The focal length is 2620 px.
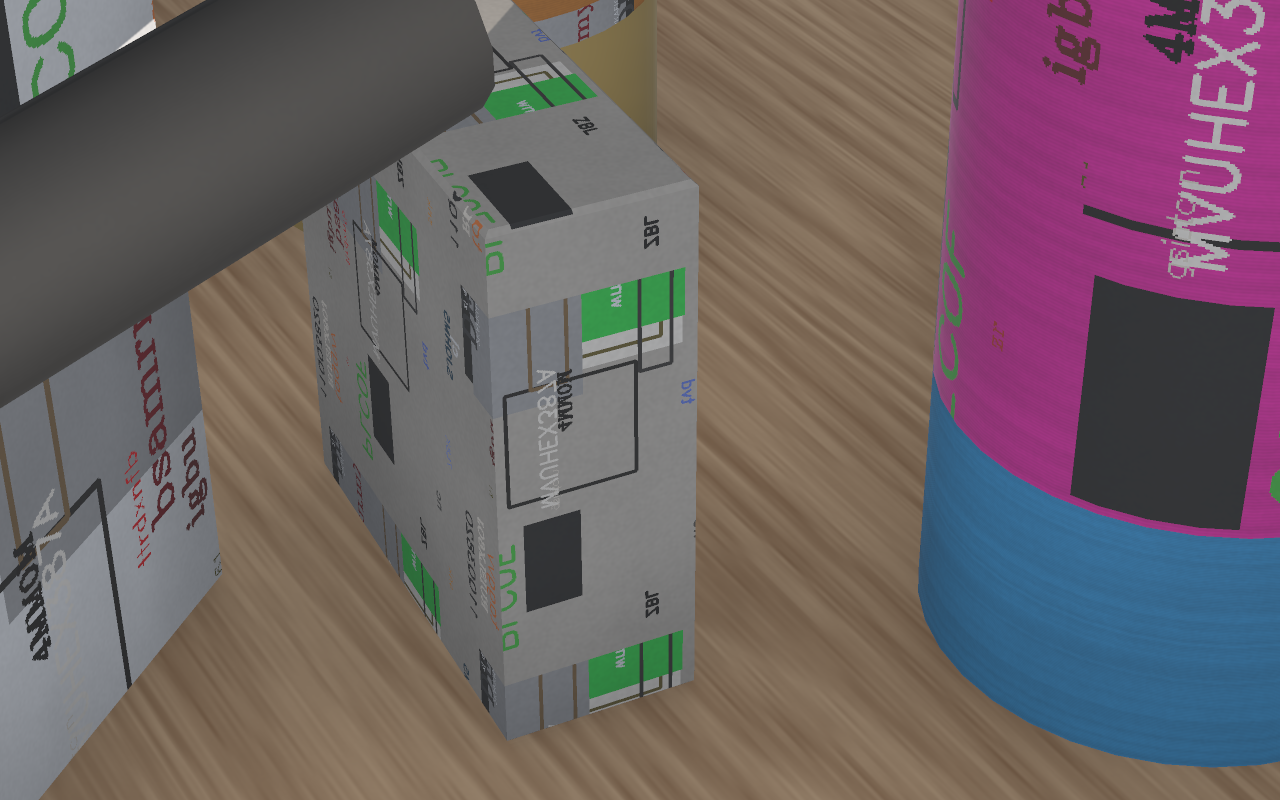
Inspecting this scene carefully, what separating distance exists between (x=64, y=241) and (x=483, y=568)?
0.138 m

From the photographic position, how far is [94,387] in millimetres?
348

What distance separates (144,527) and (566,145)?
0.086 metres

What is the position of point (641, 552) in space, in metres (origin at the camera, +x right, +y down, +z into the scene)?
(0.000, 0.021, 0.358)

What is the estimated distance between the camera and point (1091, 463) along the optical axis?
1.114ft

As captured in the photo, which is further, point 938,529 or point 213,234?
point 938,529

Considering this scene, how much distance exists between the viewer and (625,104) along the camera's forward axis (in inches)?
18.60

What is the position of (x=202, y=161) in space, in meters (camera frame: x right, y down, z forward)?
(-0.039, -0.021, 0.230)

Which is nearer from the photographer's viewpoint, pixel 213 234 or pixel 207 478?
pixel 213 234

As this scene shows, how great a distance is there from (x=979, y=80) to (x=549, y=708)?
0.106m

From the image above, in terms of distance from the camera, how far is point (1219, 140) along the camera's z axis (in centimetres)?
30.7

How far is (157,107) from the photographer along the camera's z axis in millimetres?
230

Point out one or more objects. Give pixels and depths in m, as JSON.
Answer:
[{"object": "box", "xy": [523, 386], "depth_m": 0.333}]

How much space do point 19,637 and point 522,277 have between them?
8.3 centimetres

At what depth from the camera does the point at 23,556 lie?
339mm

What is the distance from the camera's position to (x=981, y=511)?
360 millimetres

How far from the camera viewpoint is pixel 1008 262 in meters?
0.336

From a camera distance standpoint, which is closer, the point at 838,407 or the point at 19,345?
the point at 19,345
